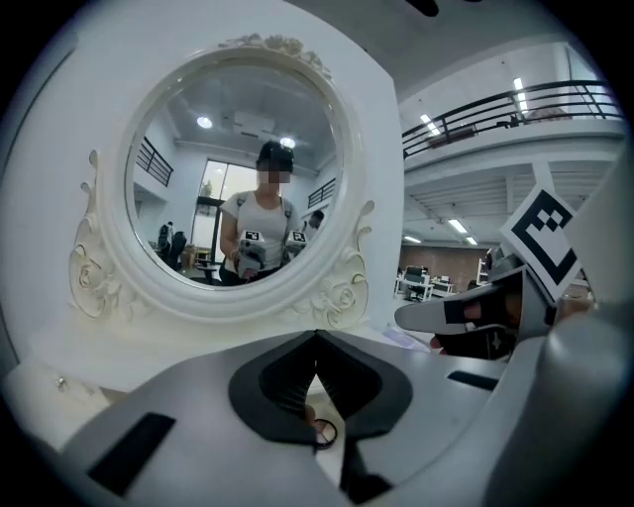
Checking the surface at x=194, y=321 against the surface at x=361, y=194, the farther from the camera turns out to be the surface at x=361, y=194.
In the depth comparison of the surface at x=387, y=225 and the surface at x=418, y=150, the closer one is the surface at x=387, y=225.
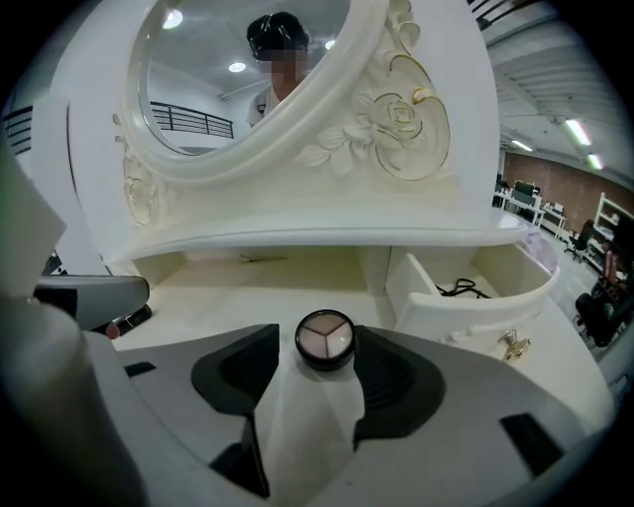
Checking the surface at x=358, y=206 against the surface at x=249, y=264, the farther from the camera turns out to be the surface at x=249, y=264.
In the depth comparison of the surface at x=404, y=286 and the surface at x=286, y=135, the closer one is the surface at x=404, y=286.
